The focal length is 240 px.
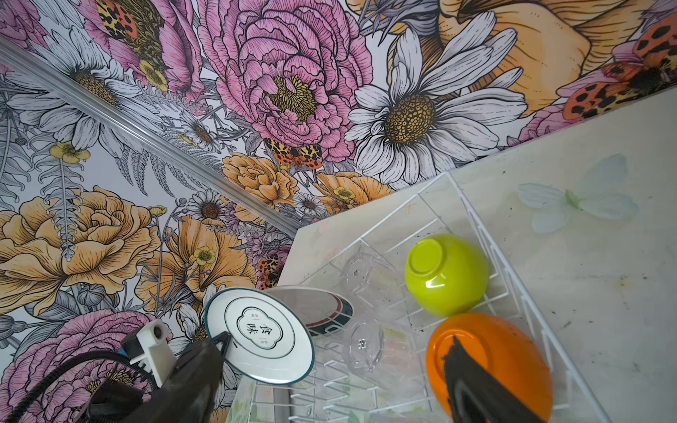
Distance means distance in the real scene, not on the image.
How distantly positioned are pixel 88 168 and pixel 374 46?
0.788 metres

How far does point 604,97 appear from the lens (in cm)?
31.4

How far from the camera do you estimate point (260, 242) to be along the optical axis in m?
0.898

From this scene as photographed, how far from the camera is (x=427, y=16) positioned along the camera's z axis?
300 millimetres

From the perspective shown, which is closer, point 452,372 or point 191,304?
point 452,372

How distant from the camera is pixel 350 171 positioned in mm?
595

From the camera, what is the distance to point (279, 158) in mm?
642

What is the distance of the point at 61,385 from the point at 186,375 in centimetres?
81.7

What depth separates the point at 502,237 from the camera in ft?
1.095

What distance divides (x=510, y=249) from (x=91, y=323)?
915 mm

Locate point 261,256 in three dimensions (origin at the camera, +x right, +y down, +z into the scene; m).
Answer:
(-0.263, 0.115, 0.890)

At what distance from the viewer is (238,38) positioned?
404mm

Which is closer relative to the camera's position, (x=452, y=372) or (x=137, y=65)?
(x=452, y=372)

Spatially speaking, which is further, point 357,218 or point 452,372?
point 357,218

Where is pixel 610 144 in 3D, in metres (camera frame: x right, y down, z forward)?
(0.340, -0.092, 0.289)

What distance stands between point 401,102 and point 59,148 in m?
0.852

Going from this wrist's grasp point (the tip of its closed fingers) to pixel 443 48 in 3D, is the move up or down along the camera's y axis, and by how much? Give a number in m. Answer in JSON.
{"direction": "up", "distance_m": 0.275}

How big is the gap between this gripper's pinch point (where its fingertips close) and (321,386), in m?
0.442

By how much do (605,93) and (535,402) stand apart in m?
0.369

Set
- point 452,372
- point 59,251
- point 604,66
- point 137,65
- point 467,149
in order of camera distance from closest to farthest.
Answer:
point 452,372 → point 604,66 → point 467,149 → point 137,65 → point 59,251

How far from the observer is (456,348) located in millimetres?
86

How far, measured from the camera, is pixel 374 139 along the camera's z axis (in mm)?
487

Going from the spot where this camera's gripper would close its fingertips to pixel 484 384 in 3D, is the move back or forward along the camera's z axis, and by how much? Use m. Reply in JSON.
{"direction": "back", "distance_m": 0.024}

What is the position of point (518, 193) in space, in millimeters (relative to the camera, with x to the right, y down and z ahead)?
(272, -42, 345)

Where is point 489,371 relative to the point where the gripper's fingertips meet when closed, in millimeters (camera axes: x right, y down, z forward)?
(142, 72, 117)

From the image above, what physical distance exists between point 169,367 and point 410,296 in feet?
1.297

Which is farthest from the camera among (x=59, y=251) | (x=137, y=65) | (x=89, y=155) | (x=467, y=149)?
(x=89, y=155)
